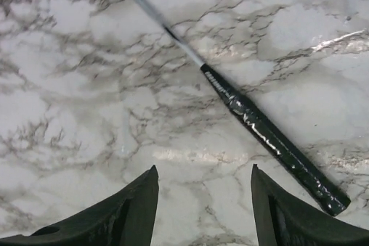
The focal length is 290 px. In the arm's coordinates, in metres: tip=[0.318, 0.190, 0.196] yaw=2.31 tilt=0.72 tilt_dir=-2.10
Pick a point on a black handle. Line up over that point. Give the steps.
Black handle: pixel (272, 138)
Spot straight below the gripper: (248, 129)
Offset right in the picture ≈ 0.025 m
Offset up in the picture ≈ -0.008 m
Picture right, in the arm's axes = (cos(yaw), sin(yaw)) = (cos(2.31), sin(2.31)) = (-0.674, 0.739)
Picture up, in the arm's axes = (-sin(yaw), cos(yaw)) = (-0.739, -0.674)
Move = offset right × picture right + offset up × picture up = 0.025 × (-0.674, 0.739) + (-0.008) × (-0.739, -0.674) = (-0.011, 0.024) m
Target = tip + move = (0.318, 0.190) + (-0.011, 0.024) = (0.307, 0.214) m
Length of the move = √((-0.011)² + 0.024²) = 0.026 m
Already lined up (within 0.02 m)? 0.026 ≥ 0.02, so no
